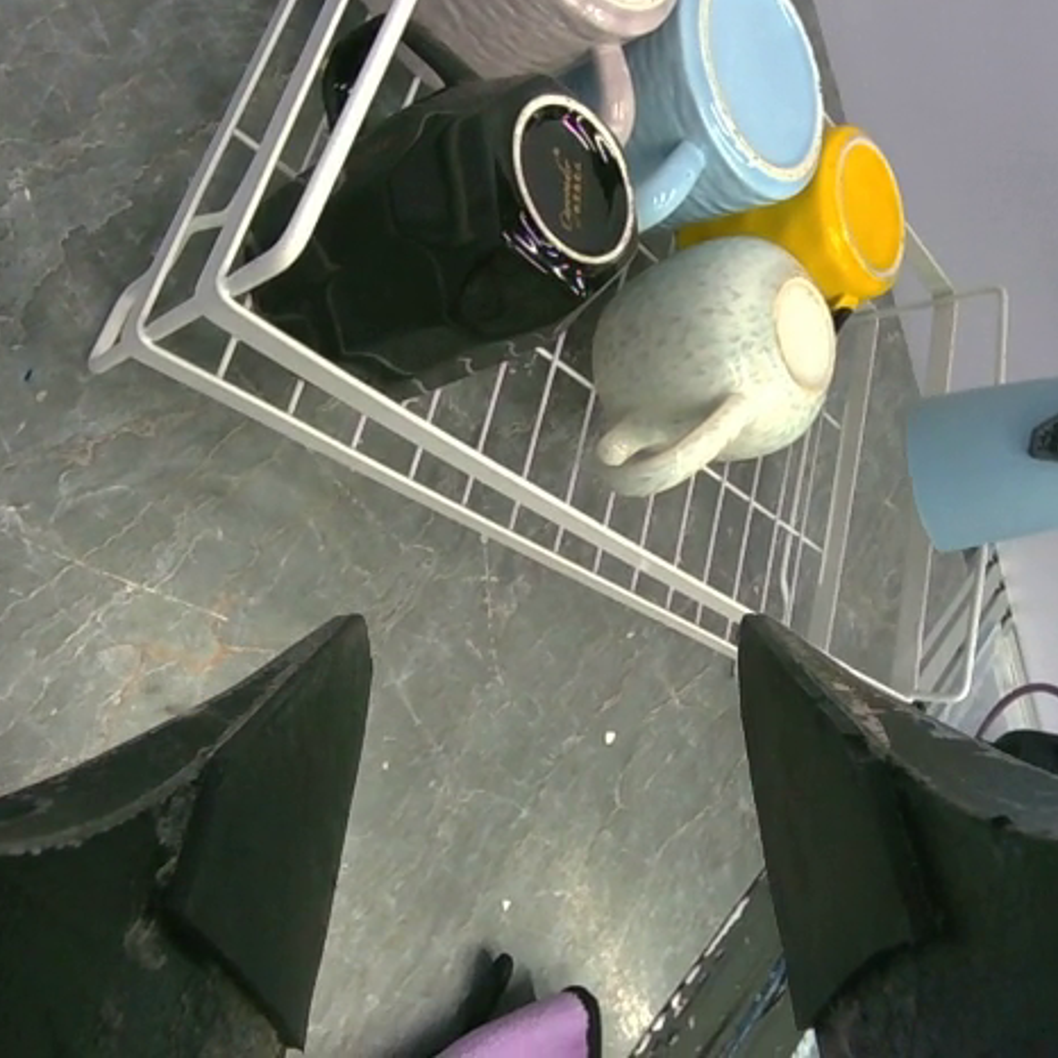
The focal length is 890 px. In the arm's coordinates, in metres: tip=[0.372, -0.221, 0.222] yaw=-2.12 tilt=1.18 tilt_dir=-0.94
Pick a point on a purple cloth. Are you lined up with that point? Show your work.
Purple cloth: at (557, 1025)
Where the gripper would land if lowered straight down: (139, 636)
Offset right in the picture ≈ 0.182 m
Offset up in the picture ≈ -0.171 m
Picture right, in the arm's axes = (cos(yaw), sin(yaw)) = (cos(-2.12), sin(-2.12)) = (-0.522, -0.853)
Picture up, in the arm's axes = (-sin(yaw), cos(yaw)) = (0.853, -0.522)
Move = offset right × picture right + offset up × picture up = 0.182 × (-0.522, -0.853) + (-0.171) × (0.853, -0.522) = (-0.241, -0.066) m
New position = tip + move = (0.372, -0.221) + (-0.241, -0.066) = (0.131, -0.287) m
Distance to move = √((-0.241)² + (-0.066)²) = 0.250 m
Lined up (within 0.02 m)? 0.250 ≥ 0.02, so no
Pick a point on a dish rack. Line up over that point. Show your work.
Dish rack: at (714, 541)
Where the gripper would land if lowered straight down: (139, 636)
Offset right in the picture ≈ 0.327 m
Offset up in the picture ≈ 0.057 m
Picture right, in the arm's axes = (cos(yaw), sin(yaw)) = (cos(-2.12), sin(-2.12)) = (-0.522, -0.853)
Picture up, in the arm's axes = (-sin(yaw), cos(yaw)) = (0.853, -0.522)
Move = offset right × picture right + offset up × picture up = 0.327 × (-0.522, -0.853) + 0.057 × (0.853, -0.522) = (-0.122, -0.309) m
New position = tip + move = (0.372, -0.221) + (-0.122, -0.309) = (0.250, -0.530) m
Distance to move = √((-0.122)² + (-0.309)²) = 0.332 m
Lined up before the move (within 0.02 m)? 0.332 ≥ 0.02, so no
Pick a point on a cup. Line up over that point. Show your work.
Cup: at (714, 355)
Where the gripper would land if lowered straight down: (139, 636)
Offset right in the picture ≈ 0.172 m
Offset up in the picture ≈ 0.109 m
Picture right, in the arm's axes = (cos(yaw), sin(yaw)) = (cos(-2.12), sin(-2.12)) = (-0.522, -0.853)
Picture up, in the arm's axes = (-sin(yaw), cos(yaw)) = (0.853, -0.522)
Move = offset right × picture right + offset up × picture up = 0.172 × (-0.522, -0.853) + 0.109 × (0.853, -0.522) = (0.003, -0.204) m
New position = tip + move = (0.372, -0.221) + (0.003, -0.204) = (0.375, -0.425) m
Distance to move = √(0.003² + (-0.204)²) = 0.204 m
Lined up before the move (within 0.02 m)? 0.204 ≥ 0.02, so no
